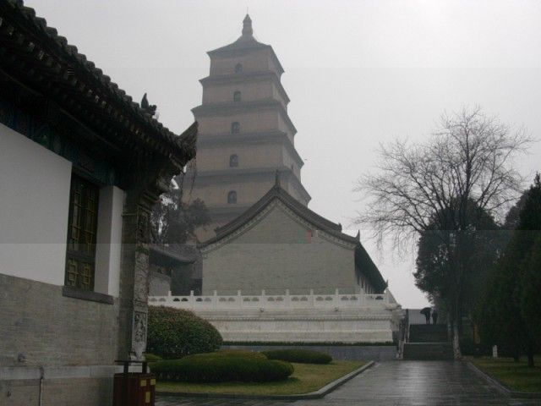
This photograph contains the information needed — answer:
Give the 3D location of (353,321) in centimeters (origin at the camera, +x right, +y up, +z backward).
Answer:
(385, -550, -3078)

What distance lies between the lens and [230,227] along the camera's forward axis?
3941 cm

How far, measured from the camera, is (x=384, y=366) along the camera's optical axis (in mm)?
25281

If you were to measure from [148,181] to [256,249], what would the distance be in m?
27.9

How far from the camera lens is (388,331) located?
99.1 feet

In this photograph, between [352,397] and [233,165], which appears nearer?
[352,397]

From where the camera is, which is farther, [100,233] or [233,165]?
[233,165]

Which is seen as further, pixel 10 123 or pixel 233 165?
pixel 233 165

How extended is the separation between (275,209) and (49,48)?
3181 centimetres

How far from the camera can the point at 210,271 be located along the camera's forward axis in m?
39.0

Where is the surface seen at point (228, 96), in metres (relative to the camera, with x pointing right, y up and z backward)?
(-3.46, 8.78, -55.00)

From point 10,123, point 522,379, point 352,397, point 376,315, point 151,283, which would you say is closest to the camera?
point 10,123

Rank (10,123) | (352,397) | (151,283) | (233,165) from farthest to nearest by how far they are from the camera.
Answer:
(233,165)
(151,283)
(352,397)
(10,123)

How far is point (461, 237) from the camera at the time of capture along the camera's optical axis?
32188mm

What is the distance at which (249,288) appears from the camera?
38.0 metres

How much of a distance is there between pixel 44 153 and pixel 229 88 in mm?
47182

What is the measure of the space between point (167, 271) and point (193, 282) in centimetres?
208

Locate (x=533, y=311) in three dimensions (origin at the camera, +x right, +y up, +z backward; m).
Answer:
(6.19, -2.55, -15.63)

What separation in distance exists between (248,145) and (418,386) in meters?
38.4

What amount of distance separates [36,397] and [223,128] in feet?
153

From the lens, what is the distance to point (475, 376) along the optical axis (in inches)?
789

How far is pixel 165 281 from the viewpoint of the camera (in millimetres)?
40844

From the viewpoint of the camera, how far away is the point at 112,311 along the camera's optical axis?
33.7 ft
